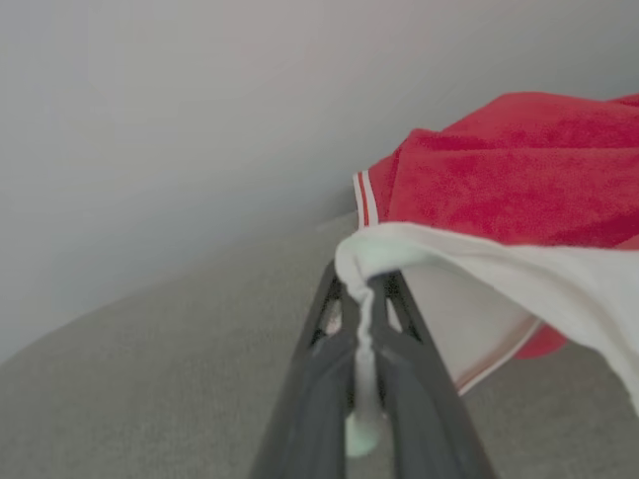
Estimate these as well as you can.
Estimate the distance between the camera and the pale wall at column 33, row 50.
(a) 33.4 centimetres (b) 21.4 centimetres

a

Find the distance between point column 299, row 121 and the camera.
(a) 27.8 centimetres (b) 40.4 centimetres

b

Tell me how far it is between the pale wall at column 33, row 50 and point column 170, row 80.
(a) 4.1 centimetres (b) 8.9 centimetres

b

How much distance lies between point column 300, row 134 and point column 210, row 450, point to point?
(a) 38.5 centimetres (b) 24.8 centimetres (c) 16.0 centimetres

b

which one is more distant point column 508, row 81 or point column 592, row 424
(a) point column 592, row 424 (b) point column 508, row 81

b

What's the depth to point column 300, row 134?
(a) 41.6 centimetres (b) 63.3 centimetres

a

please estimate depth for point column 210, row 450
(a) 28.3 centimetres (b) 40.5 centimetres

a

